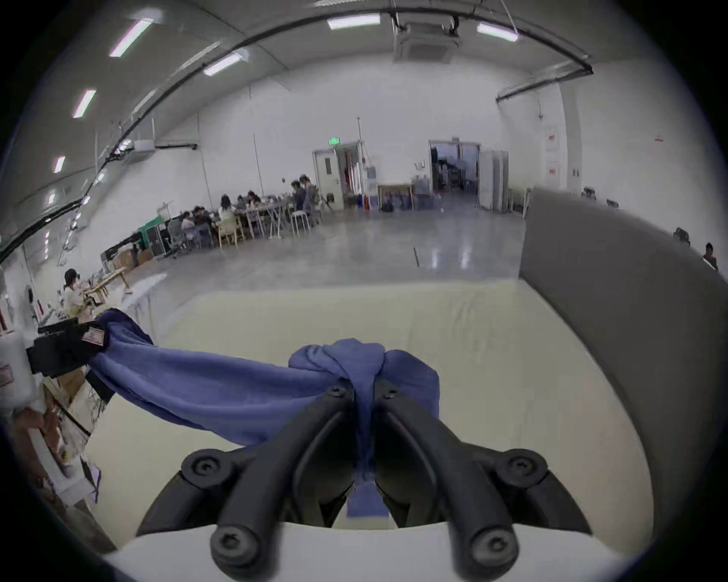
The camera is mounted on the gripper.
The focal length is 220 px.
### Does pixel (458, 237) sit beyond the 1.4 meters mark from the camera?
yep

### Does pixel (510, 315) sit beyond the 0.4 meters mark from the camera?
yep

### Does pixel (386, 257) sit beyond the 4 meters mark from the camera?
nope

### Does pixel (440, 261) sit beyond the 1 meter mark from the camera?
yep

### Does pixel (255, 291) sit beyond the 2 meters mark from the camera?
nope

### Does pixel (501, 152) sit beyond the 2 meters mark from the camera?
yep

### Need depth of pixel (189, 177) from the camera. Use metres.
5.90

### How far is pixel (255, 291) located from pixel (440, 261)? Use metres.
2.12

